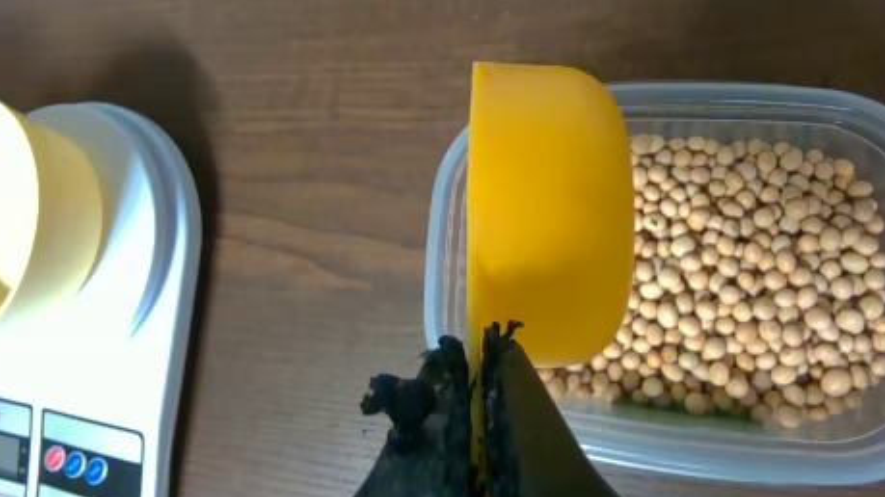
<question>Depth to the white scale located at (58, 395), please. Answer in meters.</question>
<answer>Roughly 0.316 meters from the viewpoint.</answer>
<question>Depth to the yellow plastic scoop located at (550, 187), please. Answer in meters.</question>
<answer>Roughly 0.111 meters from the viewpoint.</answer>
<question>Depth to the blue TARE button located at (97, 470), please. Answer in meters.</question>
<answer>Roughly 0.306 meters from the viewpoint.</answer>
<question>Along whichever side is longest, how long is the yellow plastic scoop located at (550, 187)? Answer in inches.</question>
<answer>close to 2.3 inches</answer>
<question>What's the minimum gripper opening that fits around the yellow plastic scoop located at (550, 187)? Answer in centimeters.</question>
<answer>My estimate is 3.1 centimeters.</answer>
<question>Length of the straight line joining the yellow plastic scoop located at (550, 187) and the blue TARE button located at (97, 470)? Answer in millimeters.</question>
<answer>Roughly 311 millimeters in a straight line.</answer>
